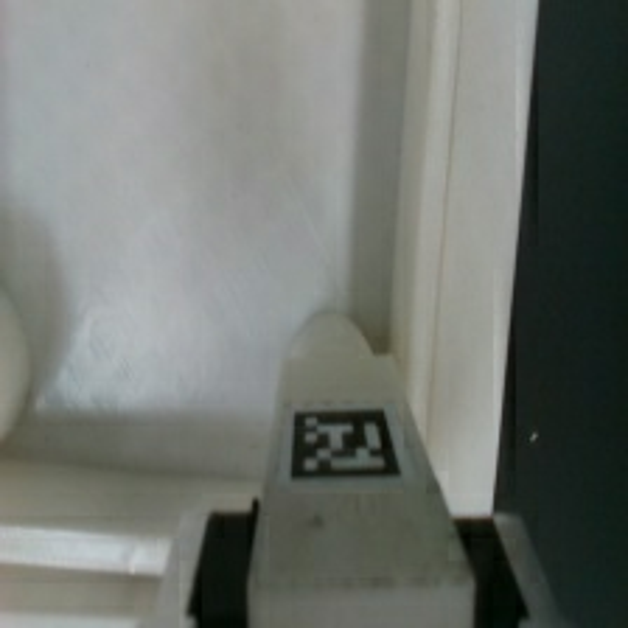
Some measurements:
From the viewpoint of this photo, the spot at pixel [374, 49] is 14 cm away.
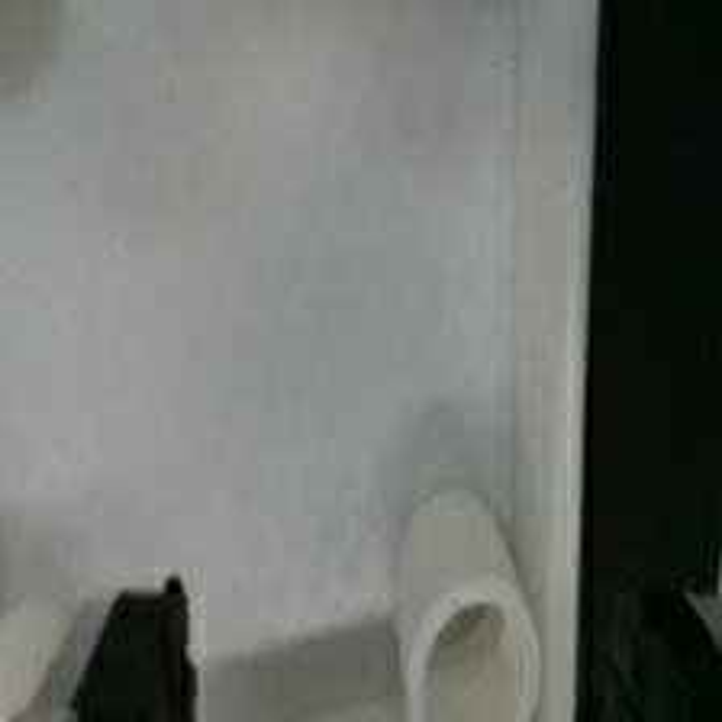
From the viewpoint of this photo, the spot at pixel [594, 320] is 14 cm away.
